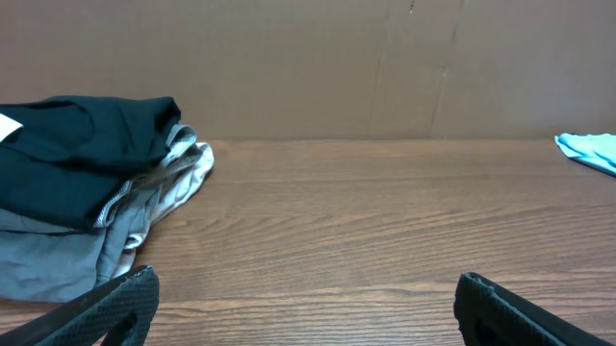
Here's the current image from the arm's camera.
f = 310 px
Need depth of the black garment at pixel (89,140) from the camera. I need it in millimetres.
286 mm
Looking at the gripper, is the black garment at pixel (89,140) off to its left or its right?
left
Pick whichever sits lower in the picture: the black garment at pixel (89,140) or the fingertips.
the fingertips
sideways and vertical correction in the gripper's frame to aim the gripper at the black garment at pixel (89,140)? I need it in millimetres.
left: 203 mm, down: 26 mm
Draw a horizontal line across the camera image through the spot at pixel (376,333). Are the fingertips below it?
no
